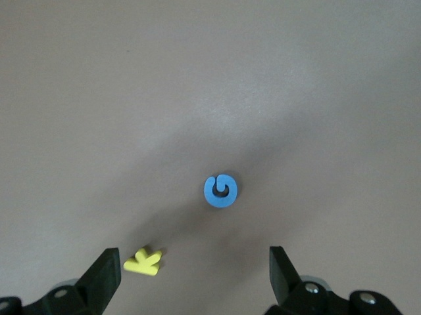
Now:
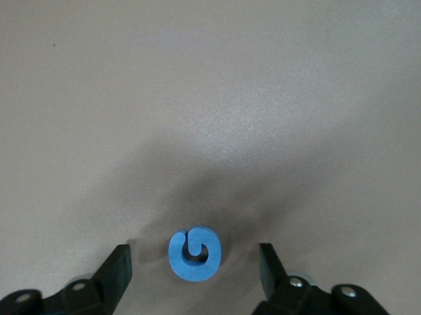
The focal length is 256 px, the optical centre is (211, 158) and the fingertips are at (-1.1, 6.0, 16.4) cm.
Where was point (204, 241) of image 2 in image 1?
[227, 183]
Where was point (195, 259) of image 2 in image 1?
[221, 194]
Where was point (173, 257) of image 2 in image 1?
[207, 192]
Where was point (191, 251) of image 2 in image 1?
[218, 188]
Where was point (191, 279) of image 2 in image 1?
[218, 206]
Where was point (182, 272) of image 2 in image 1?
[212, 201]
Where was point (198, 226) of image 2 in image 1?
[223, 174]
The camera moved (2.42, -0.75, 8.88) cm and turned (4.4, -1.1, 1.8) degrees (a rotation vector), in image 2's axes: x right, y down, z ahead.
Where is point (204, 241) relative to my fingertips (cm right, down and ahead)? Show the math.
In image 1: (227, 183)
Lens distortion: small
Without the rotation = (227, 183) rotated by (-4.4, 1.1, -1.8) degrees = (233, 202)
Parallax in y = 202 − 241 = -39 px
Pixels from centre = 202 − 158 = 44 px
Depth = (focal length × move down − pixels from centre × move ahead) / parallax = (256 × (-0.75) − 44 × 8.88) / (-39) = (-192 − 390.72) / (-39) = -582.72 / (-39) = 14.9 cm
Right of the camera = (x − centre x) × depth / focal length = (204 − 211) × 14.9 / 256 = -0.4 cm
Down from the camera = (y − centre y) × depth / focal length = (241 − 158) × 14.9 / 256 = 4.8 cm
From the fingertips = (right, down, depth) − fingertips = (-0.4, 4.8, 14.9) − (-1.1, 6.0, 16.4) = (0.7, -1.2, -1.5) cm
Would closing now pinch that exact spot? maybe
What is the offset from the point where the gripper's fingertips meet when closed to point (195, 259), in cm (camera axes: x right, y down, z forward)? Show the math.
In image 1: (221, 194)
Lens distortion: small
Without the rotation = (221, 194) rotated by (-4.4, 1.1, -1.8) degrees = (228, 214)
Parallax in y = 214 − 259 = -45 px
Pixels from centre = 214 − 158 = 56 px
Depth = (focal length × move down − pixels from centre × move ahead) / parallax = (256 × (-0.75) − 56 × 8.88) / (-45) = (-192 − 497.28) / (-45) = -689.28 / (-45) = 15.3 cm
Right of the camera = (x − centre x) × depth / focal length = (195 − 211) × 15.3 / 256 = -1.0 cm
Down from the camera = (y − centre y) × depth / focal length = (259 − 158) × 15.3 / 256 = 6.0 cm
From the fingertips = (right, down, depth) − fingertips = (-1.0, 6.0, 15.3) − (-1.1, 6.0, 16.4) = (0.1, 0.0, -1.1) cm
Would closing now pinch that exact spot? yes
